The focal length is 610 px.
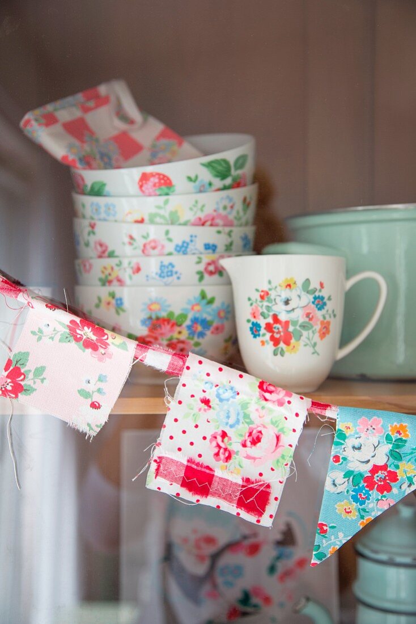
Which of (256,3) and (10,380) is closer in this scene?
(10,380)

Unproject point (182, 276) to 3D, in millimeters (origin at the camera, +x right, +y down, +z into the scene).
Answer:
(-22, -31, 528)

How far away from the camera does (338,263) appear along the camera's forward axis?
507 mm

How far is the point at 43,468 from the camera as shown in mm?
619

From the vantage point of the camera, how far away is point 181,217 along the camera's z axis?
1.72 ft

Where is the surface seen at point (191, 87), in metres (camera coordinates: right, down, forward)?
(-0.02, -0.22, 0.59)

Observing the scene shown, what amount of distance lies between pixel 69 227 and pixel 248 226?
166 mm

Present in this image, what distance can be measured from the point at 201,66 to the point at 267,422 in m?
0.35

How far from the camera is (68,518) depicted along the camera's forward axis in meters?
0.62

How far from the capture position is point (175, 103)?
588 mm

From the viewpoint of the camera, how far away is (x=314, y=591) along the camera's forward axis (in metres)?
0.63

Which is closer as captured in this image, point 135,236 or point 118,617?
point 135,236

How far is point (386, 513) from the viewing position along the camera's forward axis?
0.62 meters

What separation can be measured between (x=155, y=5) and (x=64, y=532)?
53 cm

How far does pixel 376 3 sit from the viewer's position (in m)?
0.59

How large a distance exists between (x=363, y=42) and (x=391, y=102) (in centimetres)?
6

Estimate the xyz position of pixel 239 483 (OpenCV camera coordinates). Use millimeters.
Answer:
(25, 136, 485)

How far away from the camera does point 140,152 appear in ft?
1.87

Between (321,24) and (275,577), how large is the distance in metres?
0.56

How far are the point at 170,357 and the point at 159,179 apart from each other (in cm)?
16
